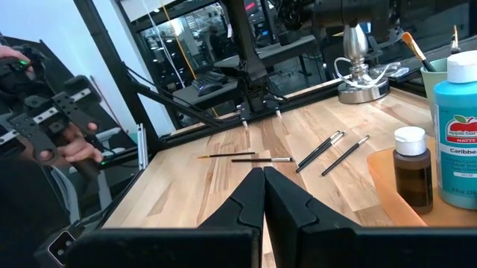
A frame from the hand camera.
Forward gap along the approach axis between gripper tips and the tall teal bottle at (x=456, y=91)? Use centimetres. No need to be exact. 12
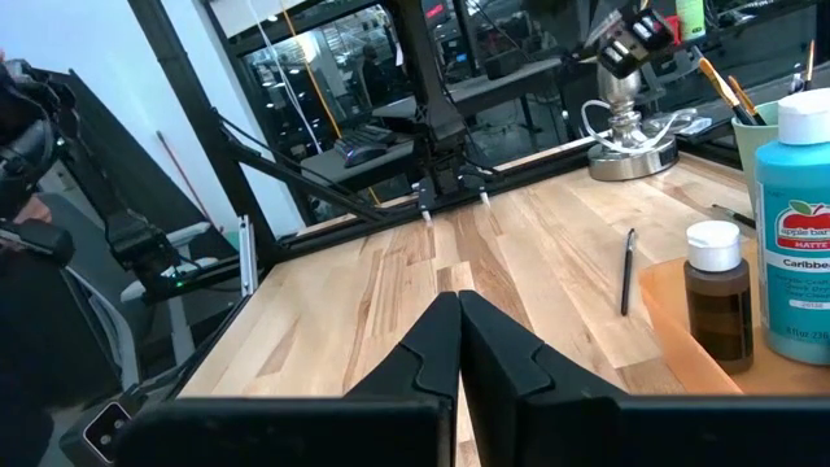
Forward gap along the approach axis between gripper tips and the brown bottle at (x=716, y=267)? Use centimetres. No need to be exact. 13
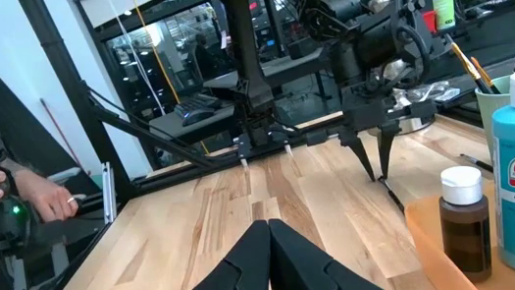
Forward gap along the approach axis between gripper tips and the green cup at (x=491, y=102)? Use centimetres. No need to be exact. 27
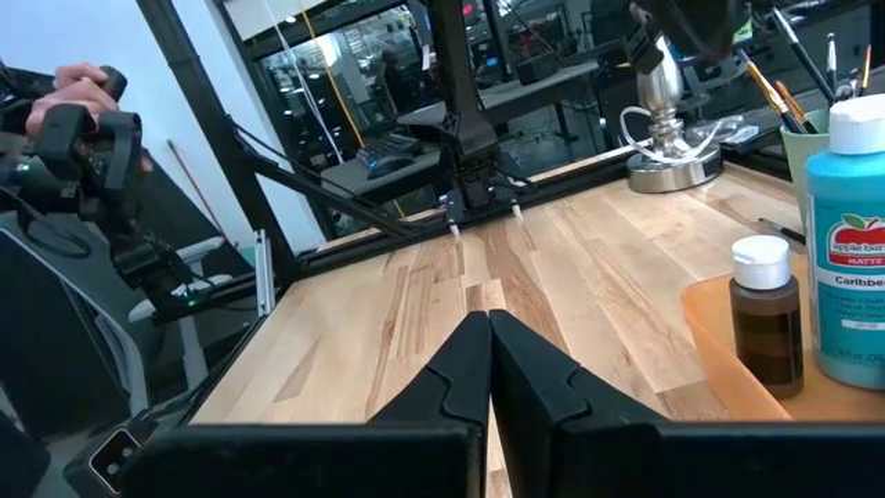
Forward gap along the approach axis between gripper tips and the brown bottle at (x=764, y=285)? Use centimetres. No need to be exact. 13
